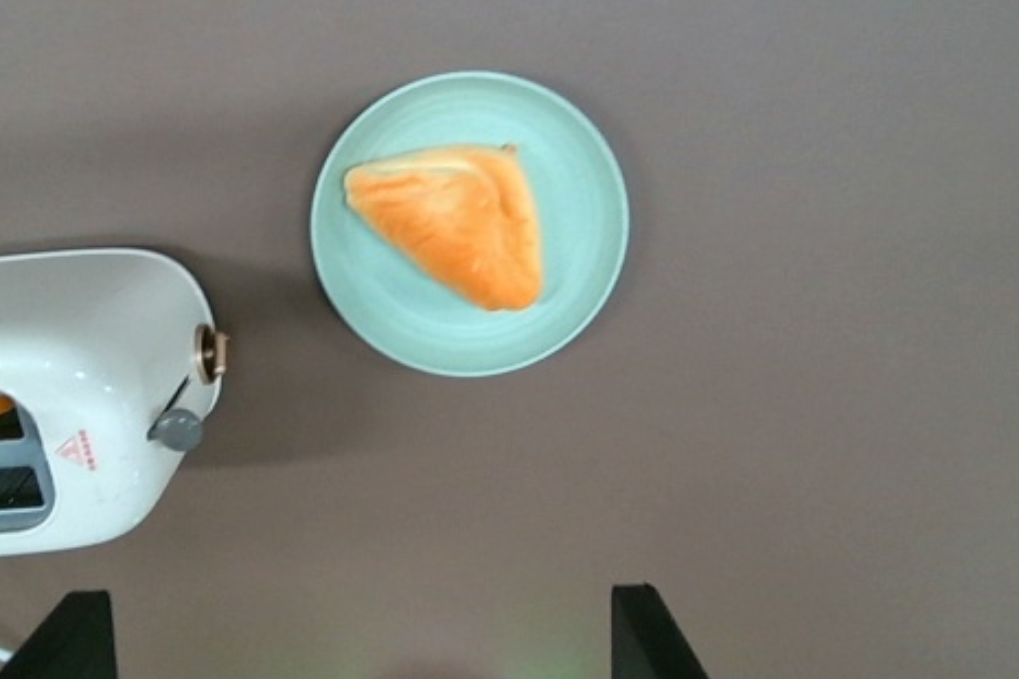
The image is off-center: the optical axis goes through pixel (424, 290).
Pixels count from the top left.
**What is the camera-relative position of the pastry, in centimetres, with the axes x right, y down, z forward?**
(1.8, -4.1, 50.9)

